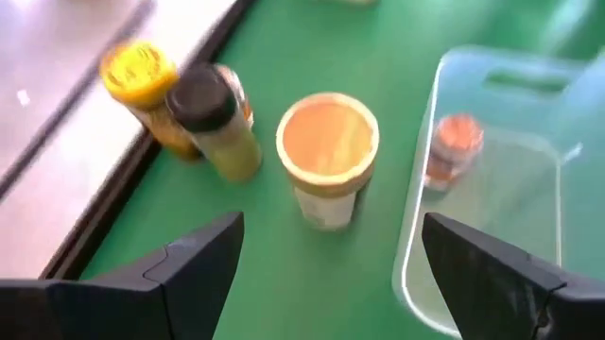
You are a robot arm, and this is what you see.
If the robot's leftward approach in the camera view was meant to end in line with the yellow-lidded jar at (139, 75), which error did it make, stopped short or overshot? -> stopped short
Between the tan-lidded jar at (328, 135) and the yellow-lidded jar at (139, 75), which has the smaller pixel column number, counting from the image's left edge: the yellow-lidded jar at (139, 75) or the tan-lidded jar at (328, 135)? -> the yellow-lidded jar
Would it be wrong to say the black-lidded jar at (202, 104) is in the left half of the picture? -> no
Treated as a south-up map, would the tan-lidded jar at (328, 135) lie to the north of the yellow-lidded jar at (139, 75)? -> yes
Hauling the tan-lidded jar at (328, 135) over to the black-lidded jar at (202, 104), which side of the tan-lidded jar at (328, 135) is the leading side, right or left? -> left
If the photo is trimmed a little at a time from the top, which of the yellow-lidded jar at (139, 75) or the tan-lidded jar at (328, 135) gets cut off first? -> the yellow-lidded jar
